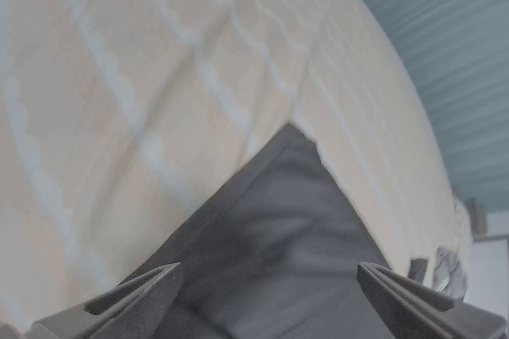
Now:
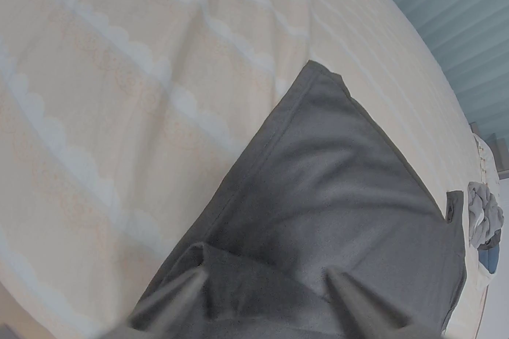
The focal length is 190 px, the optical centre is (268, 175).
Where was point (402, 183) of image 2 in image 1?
[360, 251]
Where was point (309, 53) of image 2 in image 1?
[292, 112]
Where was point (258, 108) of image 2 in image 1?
[223, 167]
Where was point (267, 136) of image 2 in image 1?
[223, 198]
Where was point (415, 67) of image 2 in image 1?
[404, 130]
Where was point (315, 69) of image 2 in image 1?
[291, 132]
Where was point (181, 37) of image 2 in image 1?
[165, 80]
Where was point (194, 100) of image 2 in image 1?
[162, 150]
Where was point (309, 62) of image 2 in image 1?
[287, 124]
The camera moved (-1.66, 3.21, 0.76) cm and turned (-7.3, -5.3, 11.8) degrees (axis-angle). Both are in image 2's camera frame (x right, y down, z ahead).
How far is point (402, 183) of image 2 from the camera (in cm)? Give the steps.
Match in image 1: (360, 251)
Lens distortion: too large to triangulate
Depth ≈ 20.9 cm
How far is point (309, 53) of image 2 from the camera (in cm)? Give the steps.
Match in image 1: (292, 112)
Lens distortion: too large to triangulate
Depth ≈ 18.1 cm
